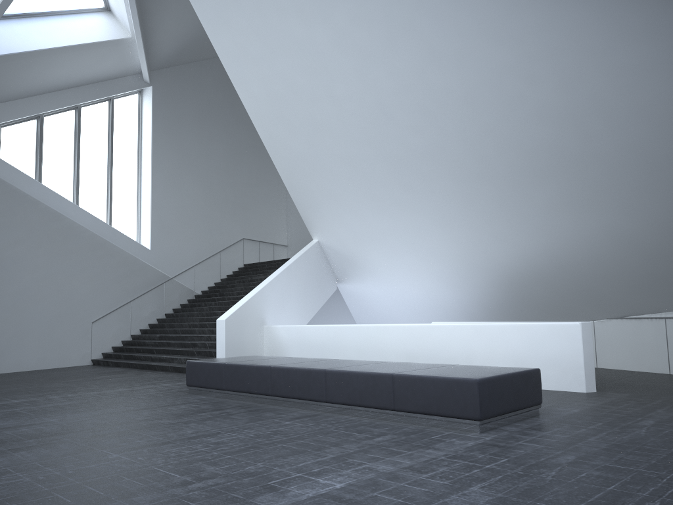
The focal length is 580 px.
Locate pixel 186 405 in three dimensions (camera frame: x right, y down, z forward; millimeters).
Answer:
(-2233, 2282, 8706)

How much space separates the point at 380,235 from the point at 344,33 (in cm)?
634

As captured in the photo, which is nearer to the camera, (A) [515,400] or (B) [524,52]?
(A) [515,400]

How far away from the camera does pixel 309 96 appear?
13.0 meters

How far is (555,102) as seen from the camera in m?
9.28

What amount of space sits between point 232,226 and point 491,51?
54.2 feet

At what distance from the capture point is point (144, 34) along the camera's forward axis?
1794 cm

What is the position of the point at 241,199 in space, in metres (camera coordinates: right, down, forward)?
(-4.04, -2.25, 24.81)

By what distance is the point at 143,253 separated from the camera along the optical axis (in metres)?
19.8

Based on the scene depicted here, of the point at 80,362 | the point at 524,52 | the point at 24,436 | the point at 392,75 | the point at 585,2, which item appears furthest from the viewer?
the point at 80,362

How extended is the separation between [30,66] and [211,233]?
9302 millimetres

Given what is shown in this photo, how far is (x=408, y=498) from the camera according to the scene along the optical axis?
4026 millimetres

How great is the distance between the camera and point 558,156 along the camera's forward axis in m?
10.1

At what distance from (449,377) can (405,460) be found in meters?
1.55

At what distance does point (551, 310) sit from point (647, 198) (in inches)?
187

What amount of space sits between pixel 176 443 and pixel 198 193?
684 inches

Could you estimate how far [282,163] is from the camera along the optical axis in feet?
52.7

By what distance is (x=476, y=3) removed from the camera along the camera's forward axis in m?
8.74

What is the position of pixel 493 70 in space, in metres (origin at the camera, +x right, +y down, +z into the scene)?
(2.56, -2.96, 9.51)

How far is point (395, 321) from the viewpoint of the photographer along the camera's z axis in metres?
19.9

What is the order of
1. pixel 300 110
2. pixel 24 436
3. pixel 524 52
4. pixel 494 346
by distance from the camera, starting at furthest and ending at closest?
1. pixel 300 110
2. pixel 494 346
3. pixel 524 52
4. pixel 24 436

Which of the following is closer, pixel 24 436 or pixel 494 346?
pixel 24 436

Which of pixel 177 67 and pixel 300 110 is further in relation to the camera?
pixel 177 67
